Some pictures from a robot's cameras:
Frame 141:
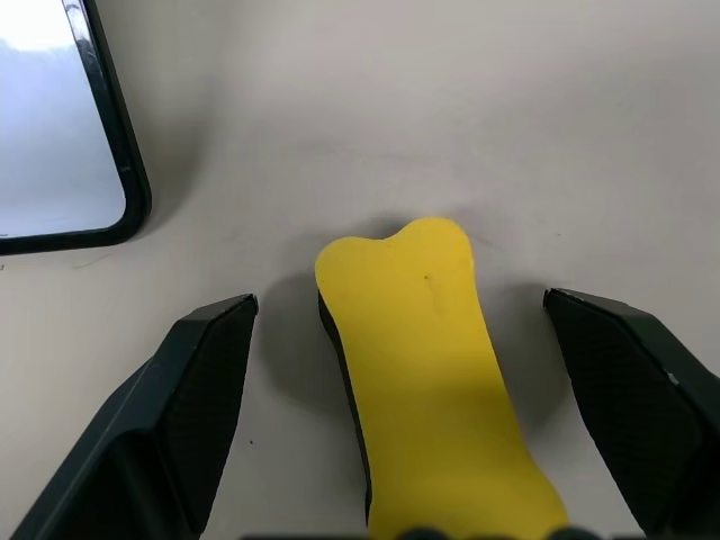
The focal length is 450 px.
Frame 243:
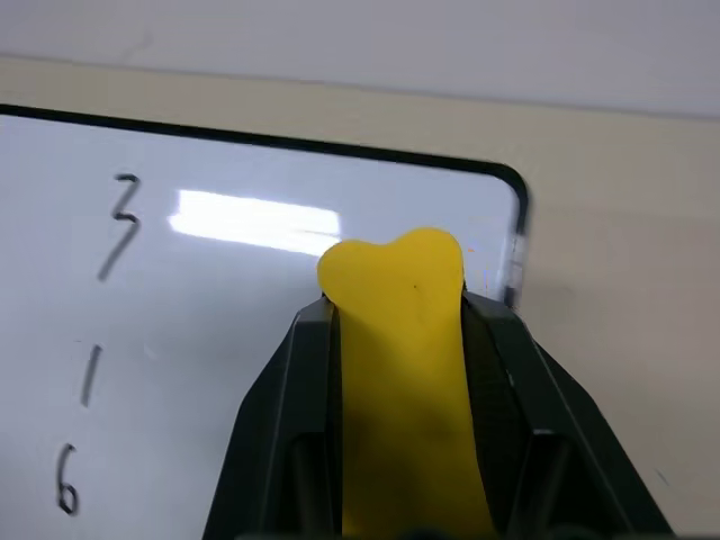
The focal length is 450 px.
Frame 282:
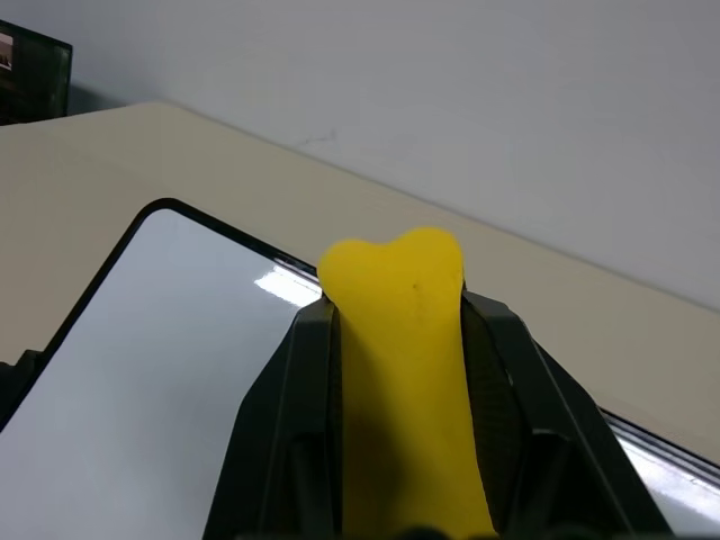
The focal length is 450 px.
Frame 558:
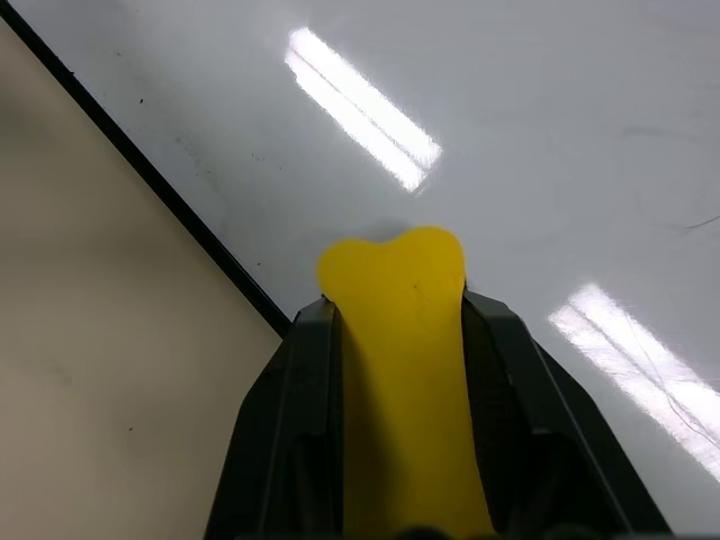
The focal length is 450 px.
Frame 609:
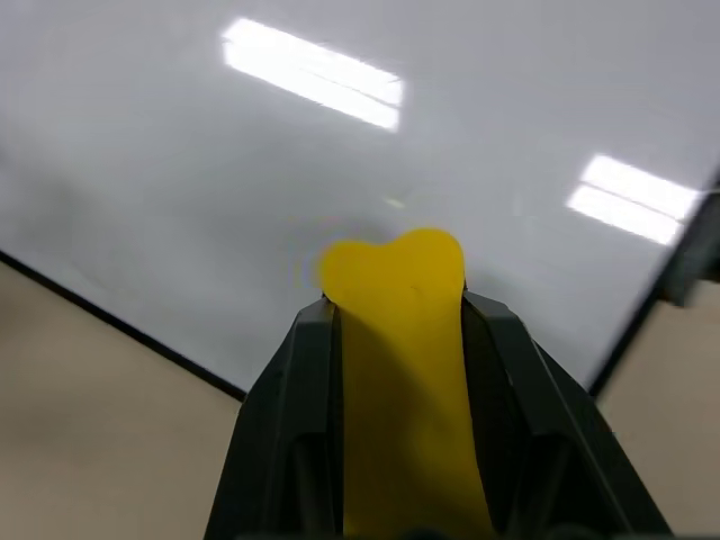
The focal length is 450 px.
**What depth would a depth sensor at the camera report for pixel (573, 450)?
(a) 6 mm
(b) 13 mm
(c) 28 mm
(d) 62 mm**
(d)

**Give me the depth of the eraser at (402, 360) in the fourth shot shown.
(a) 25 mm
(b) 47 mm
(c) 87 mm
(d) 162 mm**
(c)

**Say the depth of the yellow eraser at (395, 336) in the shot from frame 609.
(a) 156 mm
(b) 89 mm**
(b)

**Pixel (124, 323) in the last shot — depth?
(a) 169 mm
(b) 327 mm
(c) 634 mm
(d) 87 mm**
(a)

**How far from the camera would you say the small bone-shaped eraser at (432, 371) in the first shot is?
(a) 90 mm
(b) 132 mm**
(a)

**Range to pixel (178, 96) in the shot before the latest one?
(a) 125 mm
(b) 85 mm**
(a)

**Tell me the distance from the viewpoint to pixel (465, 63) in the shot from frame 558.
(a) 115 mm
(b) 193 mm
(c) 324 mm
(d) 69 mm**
(a)

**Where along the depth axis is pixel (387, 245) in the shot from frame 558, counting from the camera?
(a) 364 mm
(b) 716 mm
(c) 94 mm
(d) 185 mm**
(c)

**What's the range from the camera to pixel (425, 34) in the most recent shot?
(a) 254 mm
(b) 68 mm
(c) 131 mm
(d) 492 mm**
(c)

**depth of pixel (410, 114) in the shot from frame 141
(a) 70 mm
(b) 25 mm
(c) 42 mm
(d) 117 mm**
(d)

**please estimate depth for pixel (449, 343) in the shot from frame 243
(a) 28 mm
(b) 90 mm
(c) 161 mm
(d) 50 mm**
(b)

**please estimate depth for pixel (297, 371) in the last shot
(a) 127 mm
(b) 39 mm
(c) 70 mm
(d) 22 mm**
(c)

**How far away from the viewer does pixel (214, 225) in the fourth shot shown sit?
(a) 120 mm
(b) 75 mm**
(a)

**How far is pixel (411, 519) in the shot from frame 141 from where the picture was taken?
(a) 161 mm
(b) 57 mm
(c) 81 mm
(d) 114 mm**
(c)

